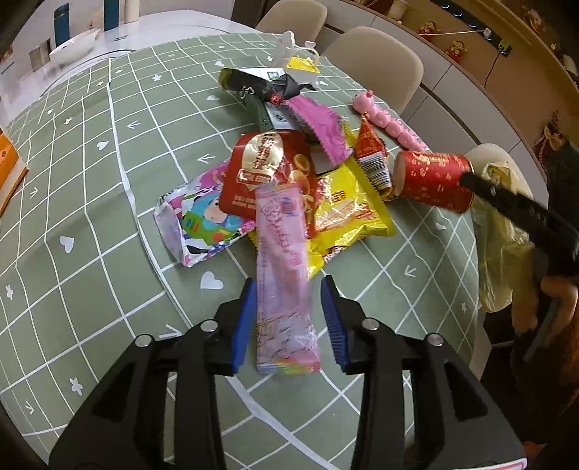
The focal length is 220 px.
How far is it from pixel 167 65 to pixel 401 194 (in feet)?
1.246

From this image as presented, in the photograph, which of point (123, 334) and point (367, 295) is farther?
point (367, 295)

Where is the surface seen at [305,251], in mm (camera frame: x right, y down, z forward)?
(10, 11, 125)

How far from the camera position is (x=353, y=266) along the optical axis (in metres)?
0.174

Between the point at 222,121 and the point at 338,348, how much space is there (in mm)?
223

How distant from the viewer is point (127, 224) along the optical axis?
0.134 m

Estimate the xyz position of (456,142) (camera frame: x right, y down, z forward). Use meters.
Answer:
(0.735, -0.384, 0.697)

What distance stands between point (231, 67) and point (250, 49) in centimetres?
11.8

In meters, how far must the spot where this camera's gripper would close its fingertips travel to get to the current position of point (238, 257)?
0.043

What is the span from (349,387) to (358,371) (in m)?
0.095

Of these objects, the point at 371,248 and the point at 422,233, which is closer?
the point at 371,248

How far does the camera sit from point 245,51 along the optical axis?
0.312 m

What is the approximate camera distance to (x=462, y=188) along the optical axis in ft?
0.568

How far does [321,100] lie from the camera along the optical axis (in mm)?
278

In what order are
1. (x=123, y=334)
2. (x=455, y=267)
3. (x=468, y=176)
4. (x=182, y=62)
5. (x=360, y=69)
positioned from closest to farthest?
(x=123, y=334)
(x=468, y=176)
(x=455, y=267)
(x=182, y=62)
(x=360, y=69)

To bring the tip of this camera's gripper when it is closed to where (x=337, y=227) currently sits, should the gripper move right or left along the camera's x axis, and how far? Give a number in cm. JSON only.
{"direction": "right", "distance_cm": 3.8}

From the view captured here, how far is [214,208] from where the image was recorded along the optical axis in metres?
0.143

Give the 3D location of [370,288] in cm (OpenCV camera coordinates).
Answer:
(6.9, 4.7, 17.0)

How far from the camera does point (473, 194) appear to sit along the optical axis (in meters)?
0.171

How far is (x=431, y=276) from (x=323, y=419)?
0.174 meters

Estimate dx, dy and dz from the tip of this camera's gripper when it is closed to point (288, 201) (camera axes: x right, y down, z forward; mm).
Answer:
(1, -52, 2)

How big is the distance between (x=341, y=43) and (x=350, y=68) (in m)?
0.128

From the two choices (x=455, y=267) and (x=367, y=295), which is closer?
(x=367, y=295)

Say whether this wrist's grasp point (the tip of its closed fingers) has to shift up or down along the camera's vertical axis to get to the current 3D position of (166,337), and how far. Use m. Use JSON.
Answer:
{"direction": "down", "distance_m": 0.032}

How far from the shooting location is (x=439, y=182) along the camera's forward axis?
180 millimetres

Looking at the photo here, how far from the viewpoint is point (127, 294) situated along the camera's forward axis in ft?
0.379

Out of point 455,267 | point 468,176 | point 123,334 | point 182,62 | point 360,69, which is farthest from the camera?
point 360,69
